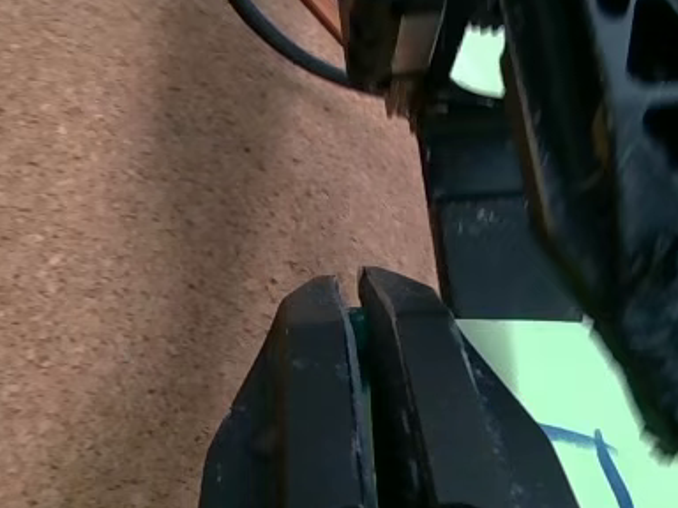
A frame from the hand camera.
**From the camera's point of view, which is nearer: point <45, 112> or point <608, 101>?**
point <608, 101>

**Okay, how far behind point <156, 6> does point <292, 140> sit?**
2.9 centimetres

**What distance separates point <156, 6> from point <45, 112>?**
5.6 centimetres

